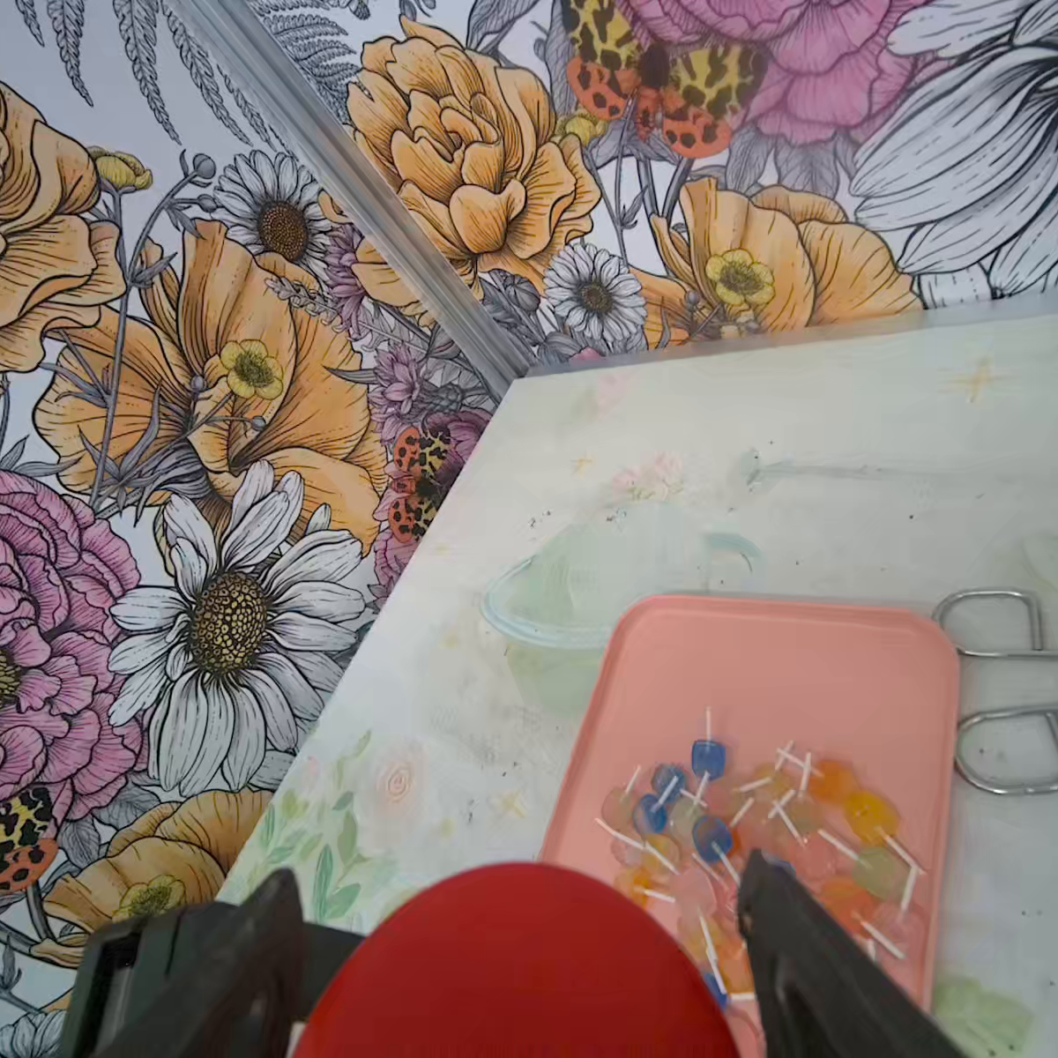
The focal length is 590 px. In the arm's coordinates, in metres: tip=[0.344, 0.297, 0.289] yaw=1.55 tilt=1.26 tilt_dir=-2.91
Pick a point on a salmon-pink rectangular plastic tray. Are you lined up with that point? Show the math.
Salmon-pink rectangular plastic tray: at (768, 609)
Going straight down, the gripper lands at: (540, 894)
Offset right in the picture ≈ -0.005 m, ignoring height (the point only appears right of the landing spot because of the viewpoint)
Offset up in the picture ≈ 0.211 m
Picture right, in the arm's axes = (cos(yaw), sin(yaw)) = (cos(1.55), sin(1.55)) = (0.021, 1.000)
Picture up, in the arm's axes = (-sin(yaw), cos(yaw)) = (-1.000, 0.021)
Move = offset right × picture right + offset up × picture up = -0.005 × (0.021, 1.000) + 0.211 × (-1.000, 0.021) = (-0.211, -0.001) m
Goal = tip + move = (0.344, 0.297) + (-0.211, -0.001) = (0.133, 0.296) m
Distance to move = √((-0.211)² + (-0.001)²) = 0.211 m
Lined up (within 0.02 m)? 0.211 ≥ 0.02, so no
